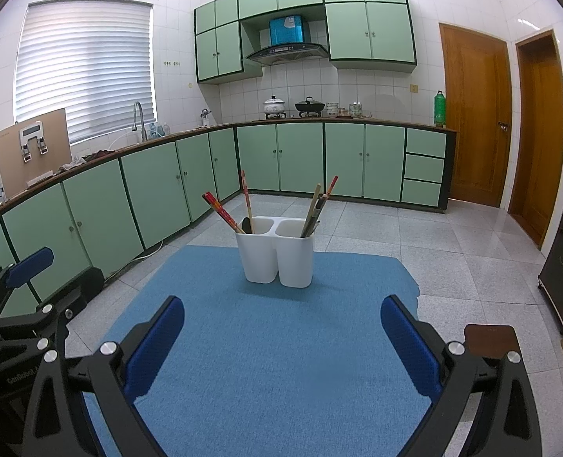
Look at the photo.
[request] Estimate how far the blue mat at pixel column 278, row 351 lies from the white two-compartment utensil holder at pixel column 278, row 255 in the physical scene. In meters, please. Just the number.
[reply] 0.18
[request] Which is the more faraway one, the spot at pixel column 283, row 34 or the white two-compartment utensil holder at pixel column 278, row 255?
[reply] spot at pixel column 283, row 34
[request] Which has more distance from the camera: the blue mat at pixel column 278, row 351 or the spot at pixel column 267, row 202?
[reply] spot at pixel column 267, row 202
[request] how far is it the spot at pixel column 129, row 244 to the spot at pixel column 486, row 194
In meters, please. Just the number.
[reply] 3.43
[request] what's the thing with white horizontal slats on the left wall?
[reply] a window blind
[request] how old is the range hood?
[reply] Can't tell its age from the photo.
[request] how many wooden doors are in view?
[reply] two
